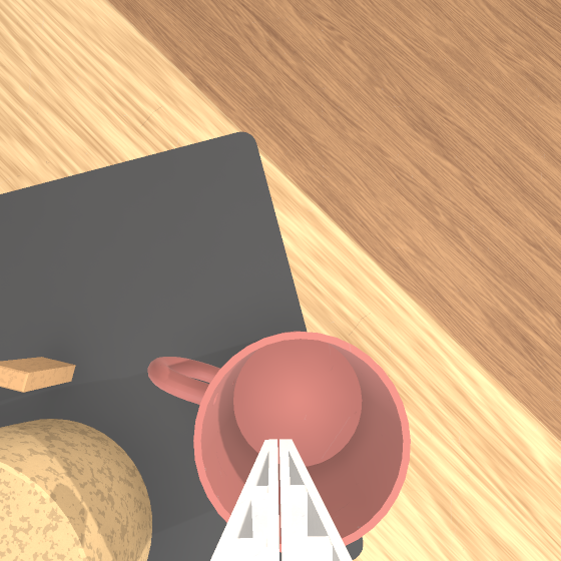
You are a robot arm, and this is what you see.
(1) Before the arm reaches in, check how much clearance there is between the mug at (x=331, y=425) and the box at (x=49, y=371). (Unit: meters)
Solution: ~0.068 meters
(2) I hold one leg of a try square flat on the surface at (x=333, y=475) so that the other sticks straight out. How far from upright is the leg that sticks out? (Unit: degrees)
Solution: ~90°
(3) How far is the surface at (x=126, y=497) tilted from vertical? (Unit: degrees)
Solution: ~3°
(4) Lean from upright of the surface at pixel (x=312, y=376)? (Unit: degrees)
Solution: ~90°
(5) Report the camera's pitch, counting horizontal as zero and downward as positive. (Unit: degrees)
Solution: ~84°
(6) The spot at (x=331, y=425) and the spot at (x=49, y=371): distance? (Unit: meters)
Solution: ~0.171 meters
